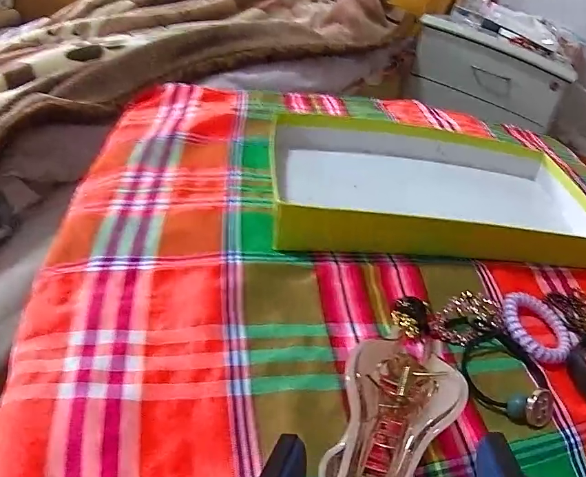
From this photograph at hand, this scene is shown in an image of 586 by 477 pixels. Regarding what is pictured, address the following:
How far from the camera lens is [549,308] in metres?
0.235

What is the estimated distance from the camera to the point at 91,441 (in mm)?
152

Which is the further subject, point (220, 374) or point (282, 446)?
point (220, 374)

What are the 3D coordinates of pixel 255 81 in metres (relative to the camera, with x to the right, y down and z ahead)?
(-0.068, -0.252, 0.648)

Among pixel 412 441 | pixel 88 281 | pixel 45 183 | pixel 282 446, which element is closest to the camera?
pixel 282 446

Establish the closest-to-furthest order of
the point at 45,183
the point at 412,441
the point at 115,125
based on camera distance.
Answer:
the point at 412,441 → the point at 45,183 → the point at 115,125

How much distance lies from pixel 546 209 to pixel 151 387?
365 millimetres

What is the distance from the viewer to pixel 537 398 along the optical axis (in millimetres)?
172

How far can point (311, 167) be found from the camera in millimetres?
347

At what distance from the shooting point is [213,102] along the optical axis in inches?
17.33

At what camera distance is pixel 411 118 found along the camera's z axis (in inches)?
17.94

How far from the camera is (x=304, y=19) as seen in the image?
1.054 meters

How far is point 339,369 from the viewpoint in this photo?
196 millimetres

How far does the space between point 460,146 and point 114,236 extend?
1.022ft

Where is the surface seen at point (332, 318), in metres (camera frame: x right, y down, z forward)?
(0.021, 0.042, 0.221)

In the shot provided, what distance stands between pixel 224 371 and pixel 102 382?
0.060 meters

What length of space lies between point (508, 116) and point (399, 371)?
99.4 centimetres

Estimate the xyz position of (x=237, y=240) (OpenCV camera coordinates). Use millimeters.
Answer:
(-34, 0, 263)

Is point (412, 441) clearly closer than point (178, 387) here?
Yes

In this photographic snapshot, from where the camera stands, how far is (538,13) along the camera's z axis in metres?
1.126

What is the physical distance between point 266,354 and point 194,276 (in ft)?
0.213

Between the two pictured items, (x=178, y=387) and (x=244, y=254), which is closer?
(x=178, y=387)

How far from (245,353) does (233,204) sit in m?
0.126
